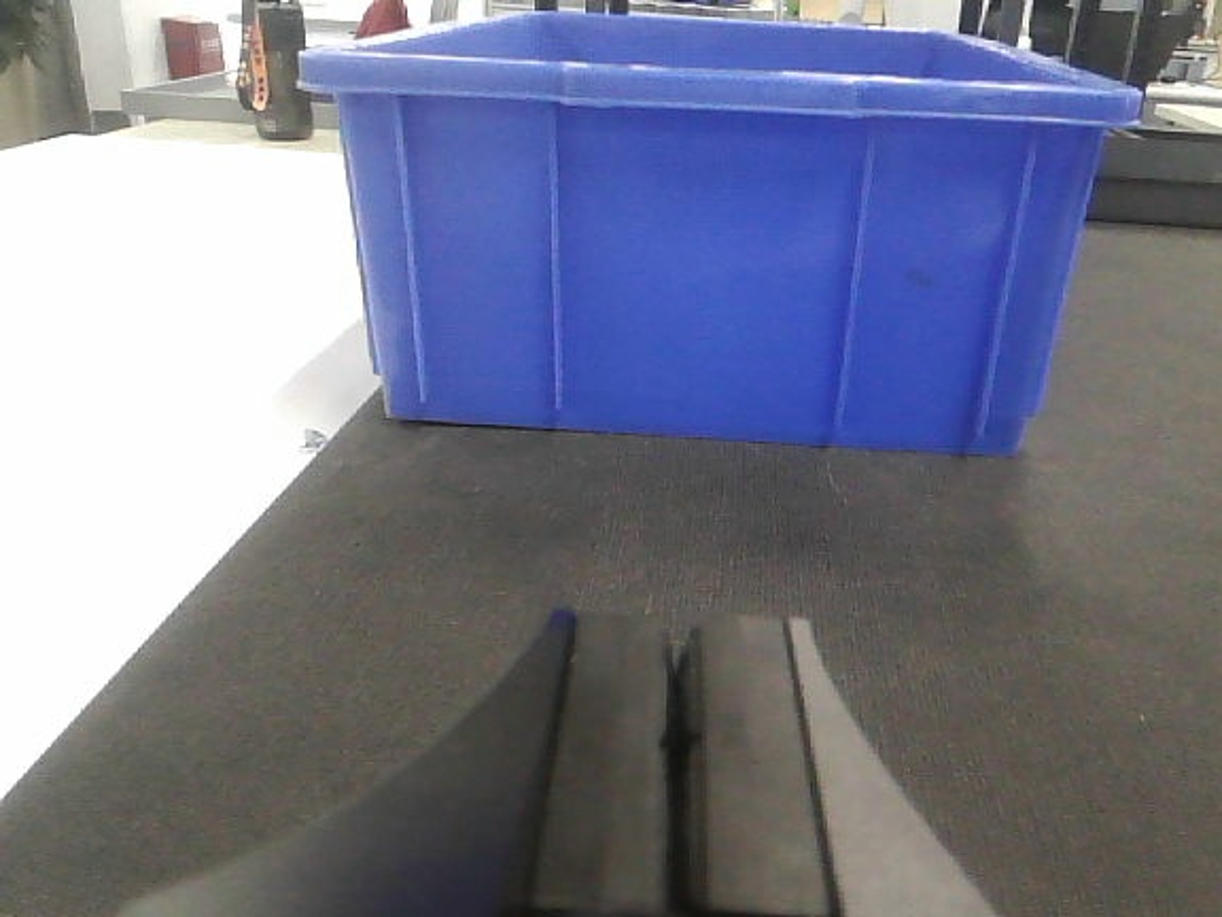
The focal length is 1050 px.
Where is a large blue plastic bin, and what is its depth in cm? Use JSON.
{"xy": [639, 223], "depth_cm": 46.9}
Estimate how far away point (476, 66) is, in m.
0.44
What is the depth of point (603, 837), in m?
0.08
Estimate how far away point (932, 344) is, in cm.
48.7
